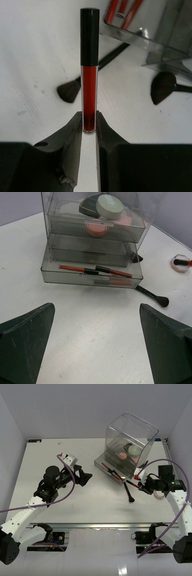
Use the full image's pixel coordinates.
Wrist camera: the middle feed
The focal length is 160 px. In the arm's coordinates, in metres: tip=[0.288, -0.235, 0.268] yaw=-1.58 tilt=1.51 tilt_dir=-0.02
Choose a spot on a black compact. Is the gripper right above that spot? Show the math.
Black compact: pixel (89, 208)
Spot straight below the gripper: (79, 361)
Offset right in the image ≈ -0.016 m (measured parallel to the ground, though from here the point appears right of the landing spot)
Offset up in the image ≈ 0.374 m
Image right, in the arm's axes = (cos(yaw), sin(yaw)) = (cos(-1.58), sin(-1.58)) = (-0.009, -1.000)
Image up, in the arm's axes = (-sin(yaw), cos(yaw)) = (1.000, -0.009)
Move = offset right * image right + offset up * image up = -0.016 * (-0.009, -1.000) + 0.374 * (1.000, -0.009) = (0.374, 0.013) m
Target = tip + move = (0.288, -0.235) + (0.374, 0.013) = (0.662, -0.222) m
Distance to move = sqrt(0.374^2 + 0.013^2) = 0.374 m
Lined up (within 0.02 m)? 0.374 >= 0.02, so no
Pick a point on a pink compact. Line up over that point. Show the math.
Pink compact: pixel (97, 227)
Spot straight below the gripper: (79, 361)
Offset right in the image ≈ 0.009 m
Offset up in the image ≈ 0.277 m
Image right, in the arm's axes = (cos(yaw), sin(yaw)) = (cos(-1.58), sin(-1.58)) = (-0.009, -1.000)
Image up, in the arm's axes = (-sin(yaw), cos(yaw)) = (1.000, -0.009)
Move = offset right * image right + offset up * image up = 0.009 * (-0.009, -1.000) + 0.277 * (1.000, -0.009) = (0.277, -0.011) m
Target = tip + move = (0.288, -0.235) + (0.277, -0.011) = (0.565, -0.246) m
Distance to move = sqrt(0.277^2 + (-0.011)^2) = 0.277 m
Lined up before the move (within 0.02 m)? 0.277 >= 0.02, so no
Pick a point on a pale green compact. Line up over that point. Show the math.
Pale green compact: pixel (109, 206)
Spot straight below the gripper: (79, 361)
Offset right in the image ≈ 0.039 m
Offset up in the image ≈ 0.360 m
Image right, in the arm's axes = (cos(yaw), sin(yaw)) = (cos(-1.58), sin(-1.58)) = (-0.009, -1.000)
Image up, in the arm's axes = (-sin(yaw), cos(yaw)) = (1.000, -0.009)
Move = offset right * image right + offset up * image up = 0.039 * (-0.009, -1.000) + 0.360 * (1.000, -0.009) = (0.360, -0.042) m
Target = tip + move = (0.288, -0.235) + (0.360, -0.042) = (0.648, -0.277) m
Distance to move = sqrt(0.360^2 + (-0.042)^2) = 0.362 m
Lined up before the move (within 0.02 m)? 0.362 >= 0.02, so no
